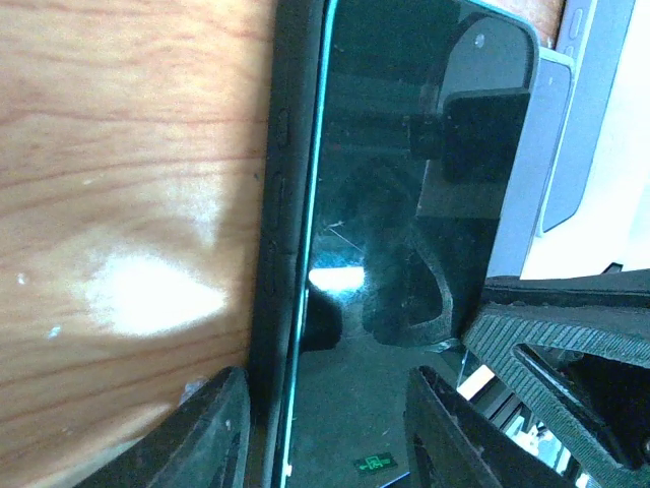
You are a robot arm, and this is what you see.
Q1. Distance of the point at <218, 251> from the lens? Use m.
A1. 0.082 m

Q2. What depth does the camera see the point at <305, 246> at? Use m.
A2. 0.083 m

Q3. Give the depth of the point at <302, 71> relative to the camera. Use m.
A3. 0.073 m

